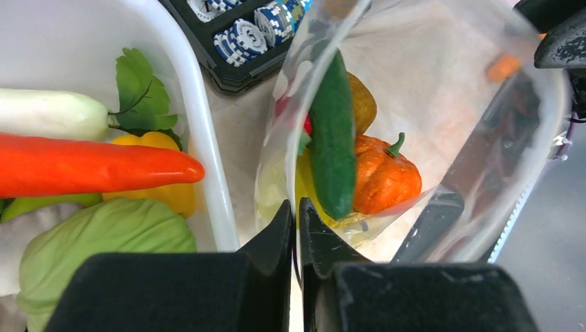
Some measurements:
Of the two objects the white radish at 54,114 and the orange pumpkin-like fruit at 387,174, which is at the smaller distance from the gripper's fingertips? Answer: orange pumpkin-like fruit
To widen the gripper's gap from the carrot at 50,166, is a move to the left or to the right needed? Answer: right
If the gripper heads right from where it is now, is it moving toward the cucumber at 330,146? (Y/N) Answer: Y
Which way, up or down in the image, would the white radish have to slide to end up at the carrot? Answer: down
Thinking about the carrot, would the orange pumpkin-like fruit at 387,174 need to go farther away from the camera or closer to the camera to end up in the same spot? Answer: closer
